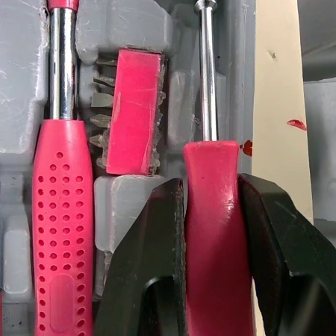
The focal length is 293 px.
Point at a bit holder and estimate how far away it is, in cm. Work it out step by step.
Pixel: (130, 113)
Edge pixels: (127, 173), (142, 50)
Apparent span = √((142 − 127)² + (173 − 50)²) = 124 px
Actual span ≈ 4.5 cm
Distance from the camera = focal length × actual span / apparent span = 293 × 4.5 / 124 = 10.6 cm
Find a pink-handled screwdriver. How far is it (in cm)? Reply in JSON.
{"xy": [63, 202], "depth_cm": 10.1}
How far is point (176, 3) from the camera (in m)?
0.112
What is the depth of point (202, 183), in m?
0.087
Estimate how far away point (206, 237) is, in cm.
8.2
